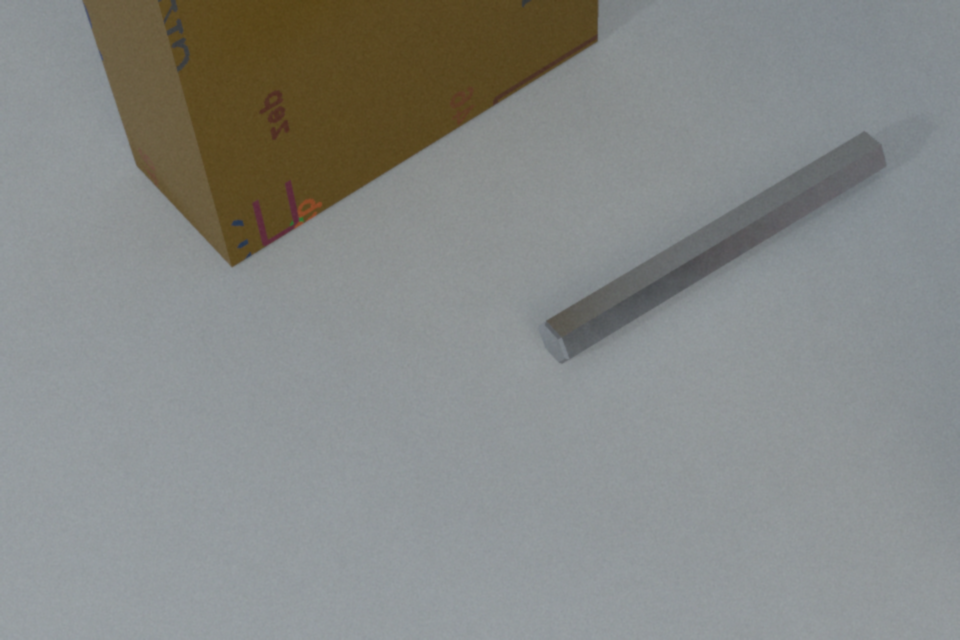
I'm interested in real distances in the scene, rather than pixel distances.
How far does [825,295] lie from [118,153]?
0.485 ft

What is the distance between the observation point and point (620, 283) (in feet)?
0.96

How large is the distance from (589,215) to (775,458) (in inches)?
2.56

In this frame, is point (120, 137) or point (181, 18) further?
point (120, 137)

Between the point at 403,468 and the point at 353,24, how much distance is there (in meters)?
0.08

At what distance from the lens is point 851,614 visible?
259 mm

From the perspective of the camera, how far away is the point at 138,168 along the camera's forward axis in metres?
0.33

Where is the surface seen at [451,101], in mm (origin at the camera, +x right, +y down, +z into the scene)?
(-6, -45, 321)

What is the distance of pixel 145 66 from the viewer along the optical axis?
0.28 metres

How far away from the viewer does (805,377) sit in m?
0.29

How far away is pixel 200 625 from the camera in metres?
0.26

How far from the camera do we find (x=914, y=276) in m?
0.30

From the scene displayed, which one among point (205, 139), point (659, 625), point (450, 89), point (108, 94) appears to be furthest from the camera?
point (108, 94)

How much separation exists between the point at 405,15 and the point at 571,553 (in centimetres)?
10.5

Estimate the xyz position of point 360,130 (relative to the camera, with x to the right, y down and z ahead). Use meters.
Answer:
(-0.023, -0.037, 0.308)

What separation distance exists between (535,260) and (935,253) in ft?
0.25

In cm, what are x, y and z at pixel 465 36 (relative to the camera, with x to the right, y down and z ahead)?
(-0.3, -5.6, 31.1)

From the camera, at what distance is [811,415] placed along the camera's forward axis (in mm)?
283

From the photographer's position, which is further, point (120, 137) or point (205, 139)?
point (120, 137)

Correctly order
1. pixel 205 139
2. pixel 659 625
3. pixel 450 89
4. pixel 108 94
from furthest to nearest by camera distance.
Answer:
1. pixel 108 94
2. pixel 450 89
3. pixel 205 139
4. pixel 659 625

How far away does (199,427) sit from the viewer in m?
0.29

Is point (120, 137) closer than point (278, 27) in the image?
No

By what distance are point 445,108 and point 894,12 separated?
4.05 inches
